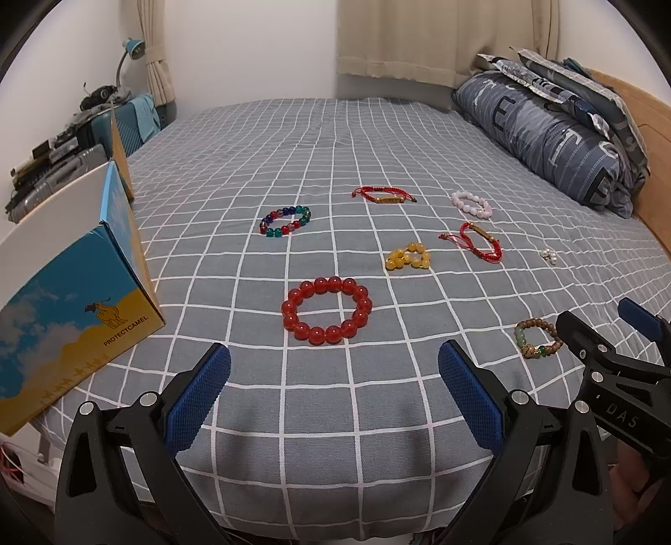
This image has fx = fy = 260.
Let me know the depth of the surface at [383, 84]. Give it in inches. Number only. 37.9
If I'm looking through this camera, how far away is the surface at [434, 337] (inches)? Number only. 7.9
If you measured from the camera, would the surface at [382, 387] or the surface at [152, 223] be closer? surface at [382, 387]
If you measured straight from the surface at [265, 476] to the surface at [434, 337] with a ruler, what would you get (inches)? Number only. 6.6
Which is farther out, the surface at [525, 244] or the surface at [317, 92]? surface at [317, 92]
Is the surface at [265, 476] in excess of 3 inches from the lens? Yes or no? Yes
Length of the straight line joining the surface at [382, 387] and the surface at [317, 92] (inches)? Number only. 49.7
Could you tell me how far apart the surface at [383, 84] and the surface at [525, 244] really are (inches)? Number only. 42.9
